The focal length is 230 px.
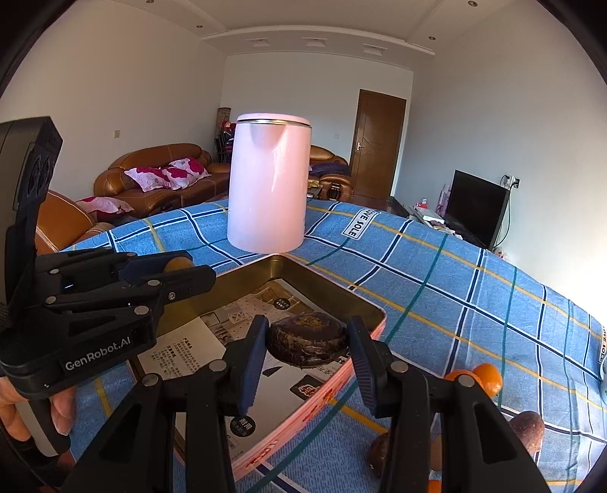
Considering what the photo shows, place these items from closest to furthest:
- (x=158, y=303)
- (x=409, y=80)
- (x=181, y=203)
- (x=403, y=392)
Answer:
1. (x=403, y=392)
2. (x=158, y=303)
3. (x=181, y=203)
4. (x=409, y=80)

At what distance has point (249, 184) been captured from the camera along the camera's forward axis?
324 mm

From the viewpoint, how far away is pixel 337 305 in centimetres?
24.3

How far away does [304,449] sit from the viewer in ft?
0.41

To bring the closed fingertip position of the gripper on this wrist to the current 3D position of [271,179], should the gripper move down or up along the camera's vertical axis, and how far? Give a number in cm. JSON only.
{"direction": "up", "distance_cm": 15.4}

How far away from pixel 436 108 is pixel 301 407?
355.8 cm

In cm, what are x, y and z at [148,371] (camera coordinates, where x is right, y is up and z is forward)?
(-13.8, -9.6, 15.2)

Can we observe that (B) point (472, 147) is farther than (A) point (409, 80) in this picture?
No

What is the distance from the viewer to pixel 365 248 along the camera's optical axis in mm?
391

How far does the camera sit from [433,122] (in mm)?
2444

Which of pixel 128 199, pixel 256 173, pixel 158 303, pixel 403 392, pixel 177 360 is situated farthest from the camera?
pixel 128 199

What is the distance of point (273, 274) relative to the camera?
0.29m

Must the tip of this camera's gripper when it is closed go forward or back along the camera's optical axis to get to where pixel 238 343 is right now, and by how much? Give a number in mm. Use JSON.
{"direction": "back", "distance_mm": 36}

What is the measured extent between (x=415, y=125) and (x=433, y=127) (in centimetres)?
78.6

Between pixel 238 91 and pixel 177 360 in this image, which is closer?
pixel 177 360

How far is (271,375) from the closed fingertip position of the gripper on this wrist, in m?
0.09

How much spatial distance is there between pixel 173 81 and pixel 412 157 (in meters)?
3.94

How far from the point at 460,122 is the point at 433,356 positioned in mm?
2689

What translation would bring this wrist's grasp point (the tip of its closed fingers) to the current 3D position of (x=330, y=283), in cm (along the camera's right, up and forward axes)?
(2.4, 1.3, 10.8)

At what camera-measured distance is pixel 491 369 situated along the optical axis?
0.506ft

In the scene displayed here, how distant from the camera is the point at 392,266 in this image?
1.175 feet

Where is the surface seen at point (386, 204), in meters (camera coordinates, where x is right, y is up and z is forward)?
(1.489, 1.050, 4.085)

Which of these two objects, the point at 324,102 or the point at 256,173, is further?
the point at 324,102

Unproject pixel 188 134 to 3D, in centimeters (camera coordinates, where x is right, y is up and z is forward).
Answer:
(-189.9, 204.8, 299.4)

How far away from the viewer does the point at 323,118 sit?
3646 millimetres

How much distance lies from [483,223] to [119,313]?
1.83 m

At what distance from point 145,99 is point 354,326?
11.397 ft
